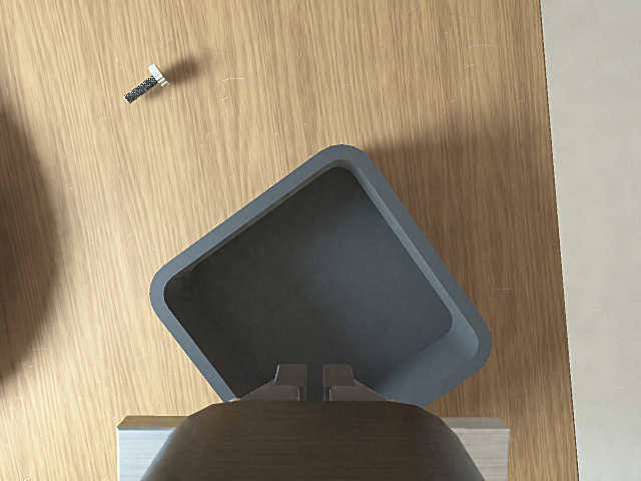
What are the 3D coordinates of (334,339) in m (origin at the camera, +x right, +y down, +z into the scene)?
(0.009, 0.066, 0.275)

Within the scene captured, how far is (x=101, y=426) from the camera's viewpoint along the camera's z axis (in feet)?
0.930

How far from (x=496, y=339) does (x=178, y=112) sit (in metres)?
0.257

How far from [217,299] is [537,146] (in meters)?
0.231

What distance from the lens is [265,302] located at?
0.894 ft

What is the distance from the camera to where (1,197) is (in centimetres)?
27.0

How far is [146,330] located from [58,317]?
0.060m

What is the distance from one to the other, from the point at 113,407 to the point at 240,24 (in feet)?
0.878

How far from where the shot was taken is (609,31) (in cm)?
93.3

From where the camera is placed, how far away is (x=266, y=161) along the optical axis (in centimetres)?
26.7

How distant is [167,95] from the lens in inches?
10.39

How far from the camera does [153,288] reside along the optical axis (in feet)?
0.741

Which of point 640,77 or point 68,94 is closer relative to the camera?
point 68,94

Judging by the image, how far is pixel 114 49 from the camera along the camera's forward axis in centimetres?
26.2

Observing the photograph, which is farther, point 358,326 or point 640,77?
point 640,77

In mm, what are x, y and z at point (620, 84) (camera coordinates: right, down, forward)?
(687, -357, 943)
